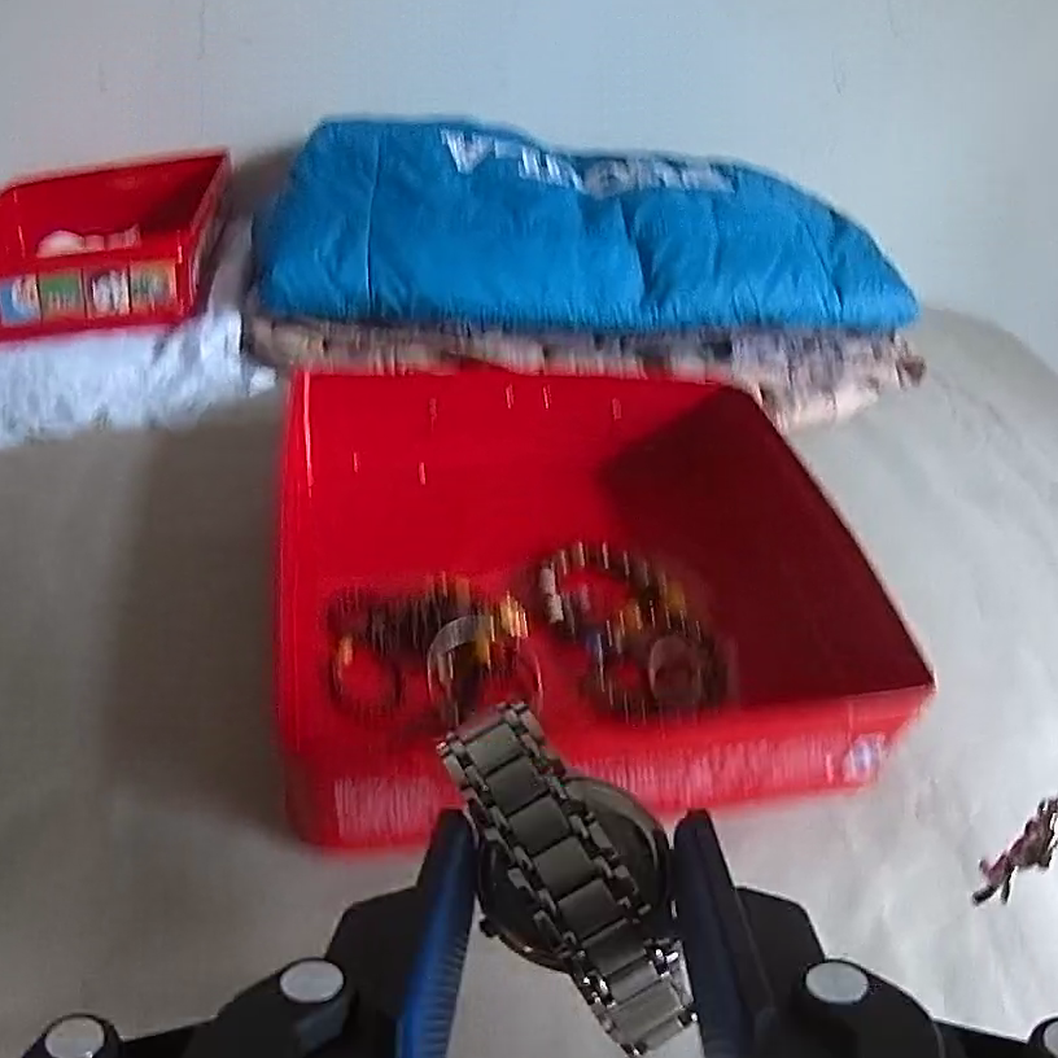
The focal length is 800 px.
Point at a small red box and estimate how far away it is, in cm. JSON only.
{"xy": [473, 472], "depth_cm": 44.1}
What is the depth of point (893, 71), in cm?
63.0
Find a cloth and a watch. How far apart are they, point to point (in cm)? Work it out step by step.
Cloth: pixel (393, 221), depth: about 44.7 cm
Watch: pixel (573, 893), depth: about 11.4 cm
Offset in the image plane: about 32.7 cm
Depth offset = 44.7 - 11.4 = 33.3 cm
Straight-line distance = sqrt(offset in the image plane^2 + depth offset^2) = sqrt(32.7^2 + 33.3^2) = 46.7 cm
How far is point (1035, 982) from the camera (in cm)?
28.5
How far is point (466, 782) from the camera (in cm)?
12.4
